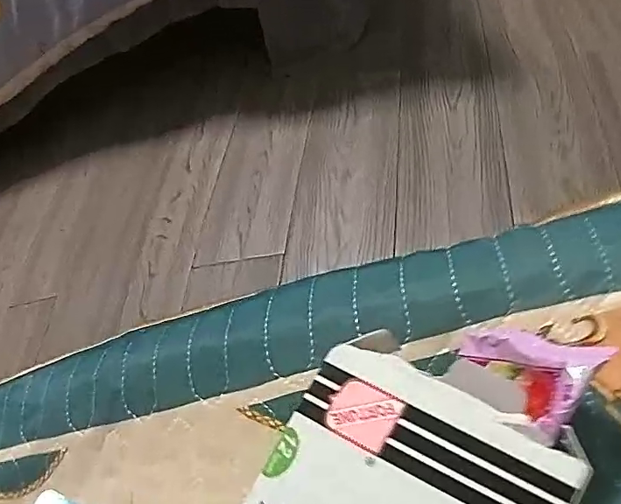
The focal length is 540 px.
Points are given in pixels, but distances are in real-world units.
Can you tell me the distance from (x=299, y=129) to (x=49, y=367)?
1.655 feet

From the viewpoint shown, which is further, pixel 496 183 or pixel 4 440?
pixel 496 183

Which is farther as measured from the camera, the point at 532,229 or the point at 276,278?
the point at 276,278

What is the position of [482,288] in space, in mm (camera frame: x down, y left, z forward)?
(12, -63, 191)

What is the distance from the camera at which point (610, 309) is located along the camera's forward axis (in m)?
0.17

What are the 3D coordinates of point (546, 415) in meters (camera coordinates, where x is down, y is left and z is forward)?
(0.044, -0.065, 0.134)

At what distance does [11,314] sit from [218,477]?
2.217 ft

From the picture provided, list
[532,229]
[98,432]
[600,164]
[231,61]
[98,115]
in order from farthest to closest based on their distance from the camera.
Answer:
[98,115], [231,61], [600,164], [98,432], [532,229]

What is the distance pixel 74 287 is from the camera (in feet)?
2.29

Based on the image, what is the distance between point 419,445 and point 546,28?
749mm

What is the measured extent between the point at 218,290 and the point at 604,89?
520mm

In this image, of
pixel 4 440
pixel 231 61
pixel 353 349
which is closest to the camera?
pixel 353 349

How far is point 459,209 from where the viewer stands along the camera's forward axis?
0.54 meters

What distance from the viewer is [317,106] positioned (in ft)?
2.38

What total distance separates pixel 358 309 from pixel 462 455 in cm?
9.9

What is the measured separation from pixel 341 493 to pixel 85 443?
0.17 metres

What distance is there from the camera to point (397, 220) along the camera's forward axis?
0.56m

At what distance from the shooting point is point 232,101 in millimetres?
809

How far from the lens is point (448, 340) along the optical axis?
0.19 m

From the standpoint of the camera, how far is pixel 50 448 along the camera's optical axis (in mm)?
238

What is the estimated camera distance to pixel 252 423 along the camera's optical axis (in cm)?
20.6

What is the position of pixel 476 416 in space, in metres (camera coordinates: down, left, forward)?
(0.038, -0.039, 0.117)

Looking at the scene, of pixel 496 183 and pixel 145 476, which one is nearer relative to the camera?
pixel 145 476
